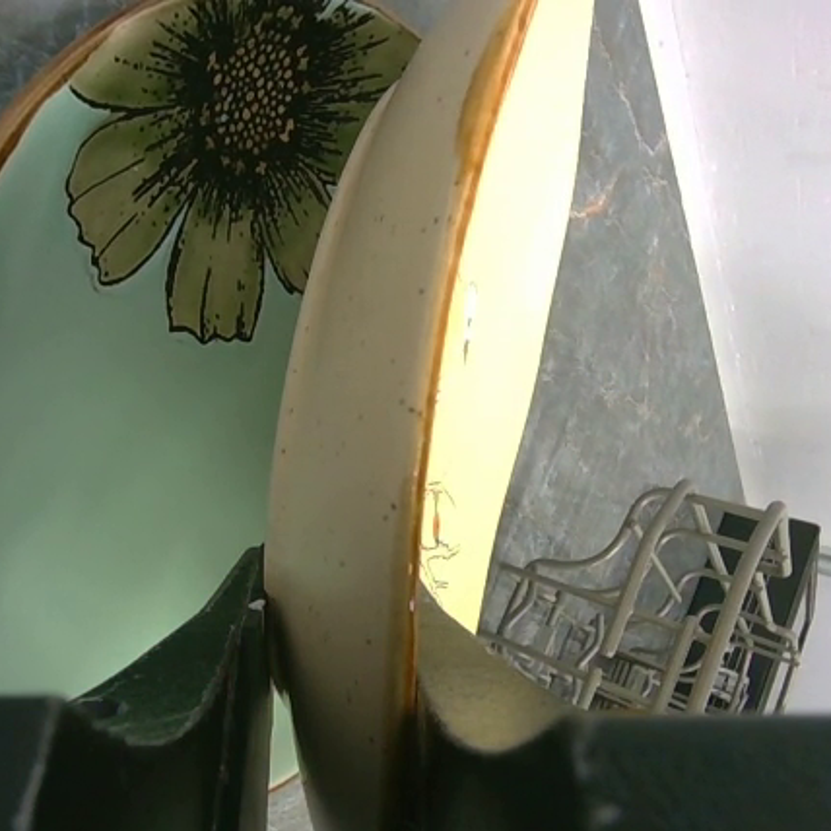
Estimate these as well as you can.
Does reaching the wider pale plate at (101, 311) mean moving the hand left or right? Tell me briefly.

Left, that's it.

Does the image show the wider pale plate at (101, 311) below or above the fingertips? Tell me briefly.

In the image, the wider pale plate at (101, 311) is above the fingertips.

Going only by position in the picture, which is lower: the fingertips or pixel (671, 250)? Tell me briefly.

In the picture, the fingertips appear lower than pixel (671, 250).

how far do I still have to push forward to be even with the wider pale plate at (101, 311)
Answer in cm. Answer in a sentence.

I'd say 3.6 cm.

